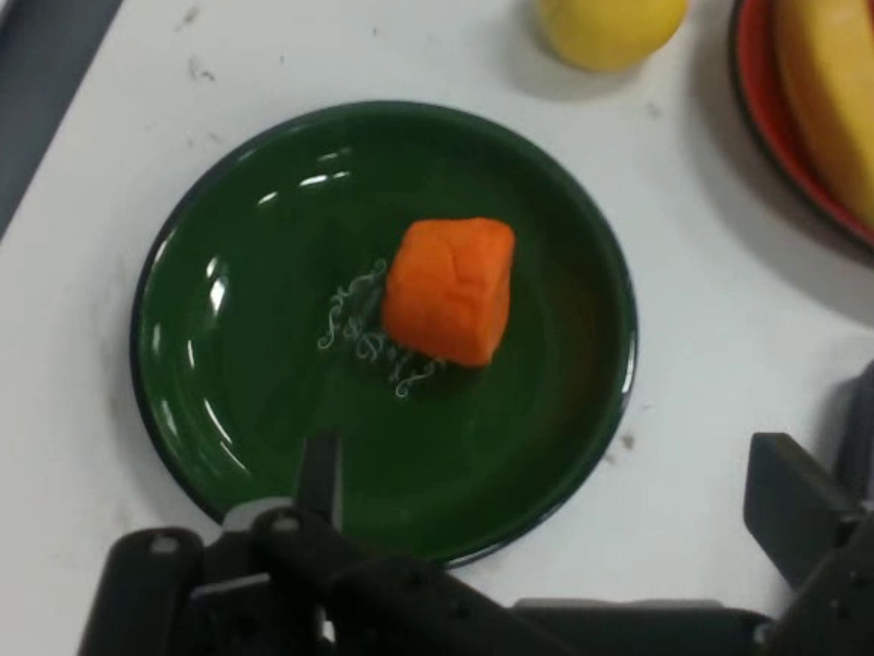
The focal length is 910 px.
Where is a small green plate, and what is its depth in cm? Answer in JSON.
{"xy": [261, 351], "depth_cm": 43.0}
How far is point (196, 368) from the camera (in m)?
0.421
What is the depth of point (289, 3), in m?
0.520
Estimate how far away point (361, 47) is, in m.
0.505
